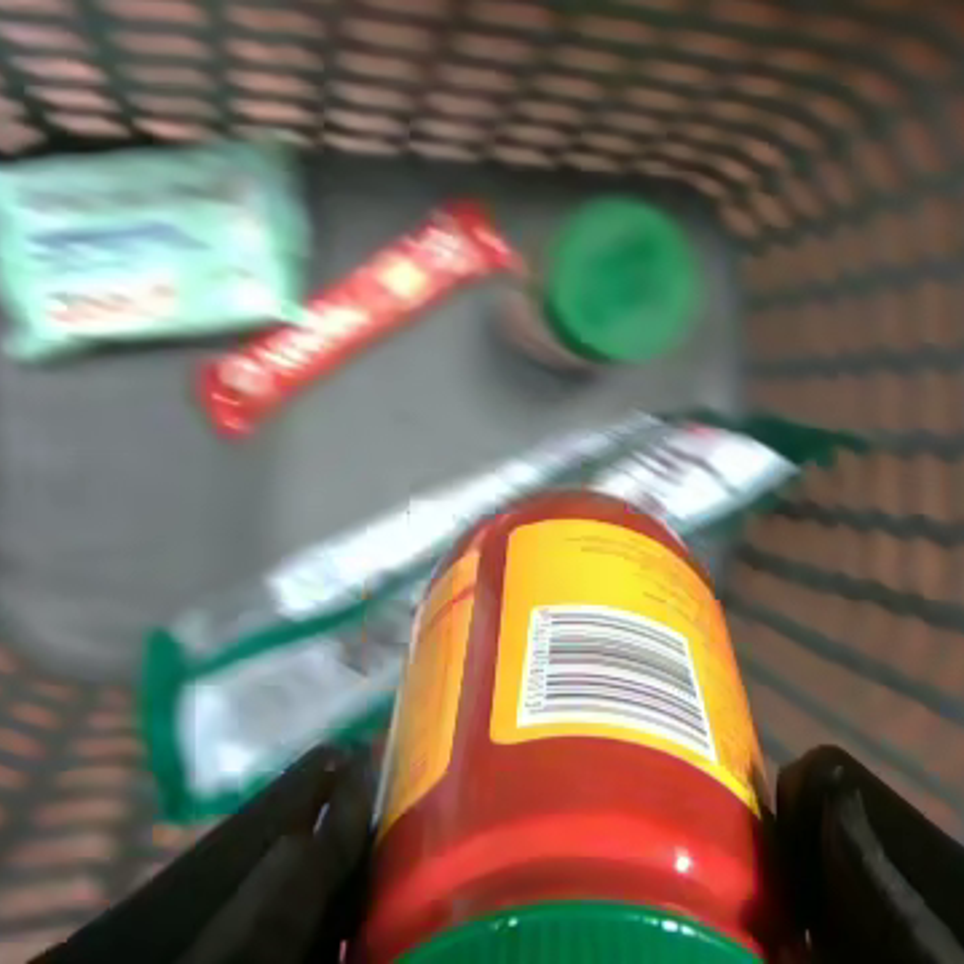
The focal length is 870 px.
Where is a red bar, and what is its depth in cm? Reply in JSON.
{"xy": [354, 319], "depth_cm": 38.9}
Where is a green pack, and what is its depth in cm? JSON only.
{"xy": [129, 245], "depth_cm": 33.6}
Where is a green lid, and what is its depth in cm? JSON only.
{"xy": [622, 277], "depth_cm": 35.1}
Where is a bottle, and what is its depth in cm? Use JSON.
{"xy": [560, 764], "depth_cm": 8.0}
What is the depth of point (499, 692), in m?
0.090
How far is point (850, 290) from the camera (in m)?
0.374
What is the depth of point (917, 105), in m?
0.305
